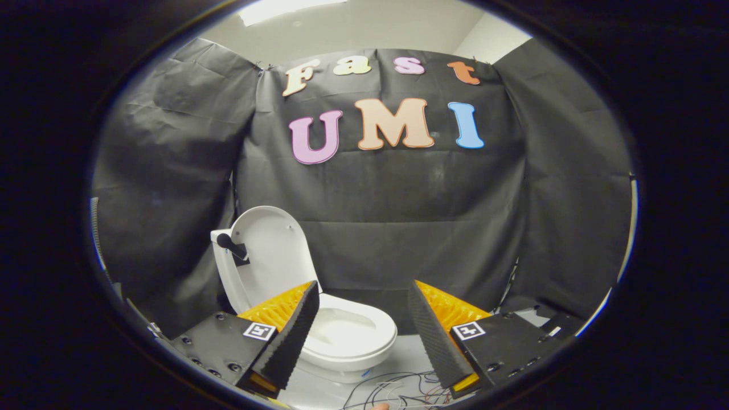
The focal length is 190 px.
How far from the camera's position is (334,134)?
822 mm

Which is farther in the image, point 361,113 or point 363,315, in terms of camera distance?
point 361,113

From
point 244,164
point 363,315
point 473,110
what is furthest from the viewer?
point 244,164

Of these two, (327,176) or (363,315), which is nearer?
(363,315)

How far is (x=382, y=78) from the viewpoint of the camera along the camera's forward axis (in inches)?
29.26

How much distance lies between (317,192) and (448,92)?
3.027ft

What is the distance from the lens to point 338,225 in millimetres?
883

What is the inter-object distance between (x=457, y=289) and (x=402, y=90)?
3.870ft

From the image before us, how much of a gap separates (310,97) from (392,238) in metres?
0.968

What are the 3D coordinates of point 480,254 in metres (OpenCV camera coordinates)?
(0.540, 0.233, 0.761)

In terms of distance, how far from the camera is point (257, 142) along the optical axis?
0.879m

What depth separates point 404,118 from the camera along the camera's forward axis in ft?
2.484

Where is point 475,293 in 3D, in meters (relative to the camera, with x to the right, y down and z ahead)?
(0.556, 0.482, 0.766)

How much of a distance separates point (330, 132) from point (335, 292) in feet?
3.051

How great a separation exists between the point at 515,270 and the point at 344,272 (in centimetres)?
94.1

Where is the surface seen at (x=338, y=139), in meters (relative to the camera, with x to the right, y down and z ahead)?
(-0.146, -0.398, 0.822)

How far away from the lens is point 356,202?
862 mm

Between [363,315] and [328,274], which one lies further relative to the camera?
[328,274]

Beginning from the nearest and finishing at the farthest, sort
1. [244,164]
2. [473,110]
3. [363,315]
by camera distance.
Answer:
1. [363,315]
2. [473,110]
3. [244,164]

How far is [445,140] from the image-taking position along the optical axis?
75.7 cm

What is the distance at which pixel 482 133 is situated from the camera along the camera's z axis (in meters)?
0.728

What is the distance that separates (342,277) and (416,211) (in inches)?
20.45

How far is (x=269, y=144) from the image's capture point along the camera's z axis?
2.880 feet
